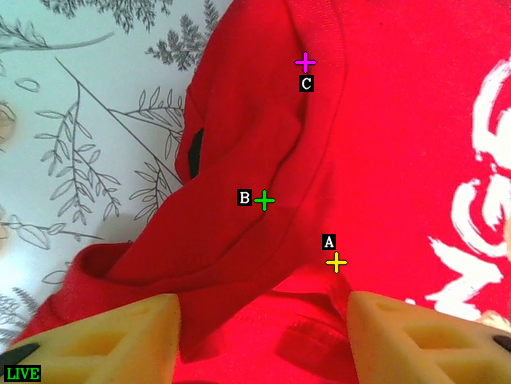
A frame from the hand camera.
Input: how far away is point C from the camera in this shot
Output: It's roughly 121 mm from the lens.
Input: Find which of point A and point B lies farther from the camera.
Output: Point A, it's more distant.
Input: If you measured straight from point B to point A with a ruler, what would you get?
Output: Around 53 mm.
